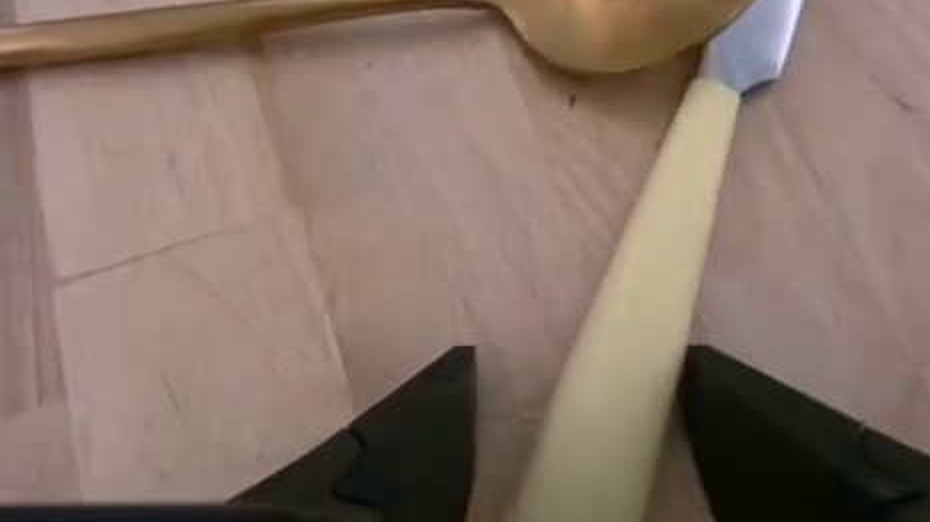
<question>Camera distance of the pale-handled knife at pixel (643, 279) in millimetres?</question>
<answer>approx. 94 mm</answer>
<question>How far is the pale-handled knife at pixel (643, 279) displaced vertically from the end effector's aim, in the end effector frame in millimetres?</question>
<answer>up: 20 mm</answer>
